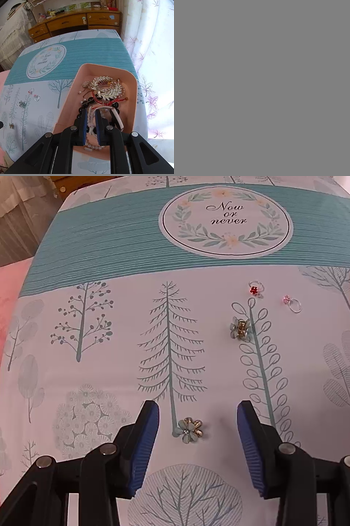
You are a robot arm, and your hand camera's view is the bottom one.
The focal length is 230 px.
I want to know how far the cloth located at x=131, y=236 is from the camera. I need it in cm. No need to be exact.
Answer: 29 cm
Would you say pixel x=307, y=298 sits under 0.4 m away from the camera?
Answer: yes
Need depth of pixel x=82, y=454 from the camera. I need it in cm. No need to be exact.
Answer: 19 cm
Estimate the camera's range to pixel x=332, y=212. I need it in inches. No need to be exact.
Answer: 11 in
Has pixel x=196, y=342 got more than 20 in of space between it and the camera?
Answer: no
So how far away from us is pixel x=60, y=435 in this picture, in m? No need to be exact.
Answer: 0.20 m
